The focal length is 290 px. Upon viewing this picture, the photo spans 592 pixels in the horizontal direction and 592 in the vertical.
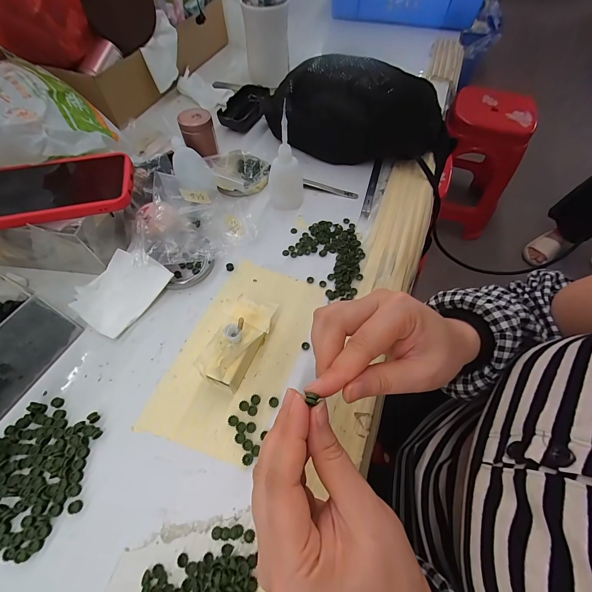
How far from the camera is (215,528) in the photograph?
222 mm

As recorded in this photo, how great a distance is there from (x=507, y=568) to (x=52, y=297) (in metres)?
0.429

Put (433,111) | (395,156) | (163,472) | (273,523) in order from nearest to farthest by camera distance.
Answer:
(273,523) → (163,472) → (433,111) → (395,156)

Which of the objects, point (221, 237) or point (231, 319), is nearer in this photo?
point (231, 319)

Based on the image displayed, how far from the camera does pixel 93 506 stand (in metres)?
0.230

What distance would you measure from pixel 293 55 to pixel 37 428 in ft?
3.570

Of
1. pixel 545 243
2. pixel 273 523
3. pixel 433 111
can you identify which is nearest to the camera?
pixel 273 523

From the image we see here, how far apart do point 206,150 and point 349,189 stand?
0.208 metres

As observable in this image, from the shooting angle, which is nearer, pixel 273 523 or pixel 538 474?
pixel 273 523

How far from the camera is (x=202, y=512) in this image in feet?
0.749

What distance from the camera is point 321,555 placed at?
13.6 centimetres

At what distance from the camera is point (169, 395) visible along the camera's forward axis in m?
0.270

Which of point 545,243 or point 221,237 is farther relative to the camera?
point 545,243

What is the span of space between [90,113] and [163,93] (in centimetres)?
18.4

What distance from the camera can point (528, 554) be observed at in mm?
151

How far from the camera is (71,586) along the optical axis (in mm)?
207

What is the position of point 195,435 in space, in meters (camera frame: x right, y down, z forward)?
(-0.087, 0.120, 0.253)

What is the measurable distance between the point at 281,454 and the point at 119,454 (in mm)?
179

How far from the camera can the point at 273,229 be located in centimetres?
37.2

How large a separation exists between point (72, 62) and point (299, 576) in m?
0.630

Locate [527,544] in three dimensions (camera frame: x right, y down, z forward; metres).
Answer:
(0.122, 0.131, 0.154)

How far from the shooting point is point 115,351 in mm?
293

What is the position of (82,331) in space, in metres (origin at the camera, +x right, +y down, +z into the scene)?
(-0.220, 0.036, 0.302)
